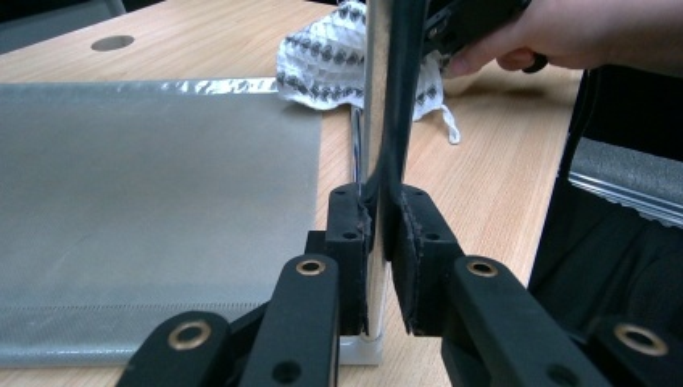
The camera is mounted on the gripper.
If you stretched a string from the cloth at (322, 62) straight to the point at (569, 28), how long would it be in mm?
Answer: ~187 mm.
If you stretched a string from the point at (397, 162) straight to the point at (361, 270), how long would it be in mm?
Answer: ~26 mm.
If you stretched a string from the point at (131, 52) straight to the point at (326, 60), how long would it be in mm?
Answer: ~272 mm.
